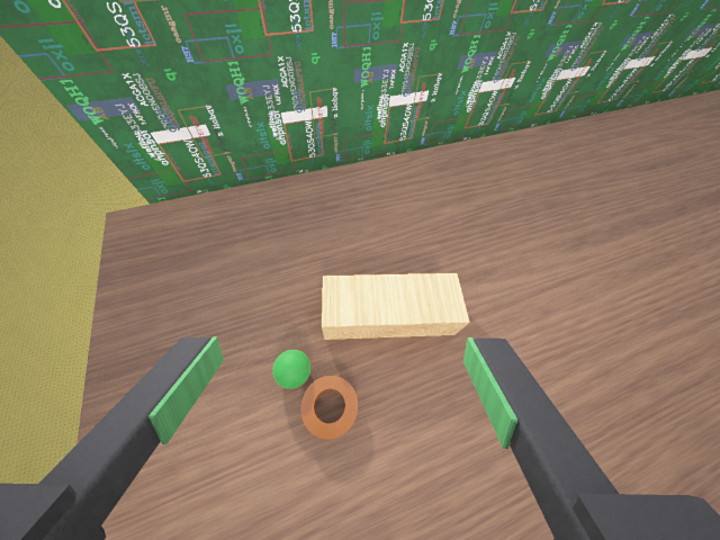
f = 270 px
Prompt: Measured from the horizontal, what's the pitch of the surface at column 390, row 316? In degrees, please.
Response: 0°

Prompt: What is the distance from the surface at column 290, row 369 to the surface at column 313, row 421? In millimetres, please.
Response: 56mm

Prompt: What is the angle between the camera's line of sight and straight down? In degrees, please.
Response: 30°

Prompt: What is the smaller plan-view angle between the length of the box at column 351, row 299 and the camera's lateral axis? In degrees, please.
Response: 3°

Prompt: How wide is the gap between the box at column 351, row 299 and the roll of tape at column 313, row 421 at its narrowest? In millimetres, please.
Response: 44mm

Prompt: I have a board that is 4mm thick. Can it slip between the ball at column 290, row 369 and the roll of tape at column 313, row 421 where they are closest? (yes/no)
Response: Yes

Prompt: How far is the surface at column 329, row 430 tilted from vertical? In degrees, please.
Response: 90°

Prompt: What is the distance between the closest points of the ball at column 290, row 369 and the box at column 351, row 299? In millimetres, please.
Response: 29mm

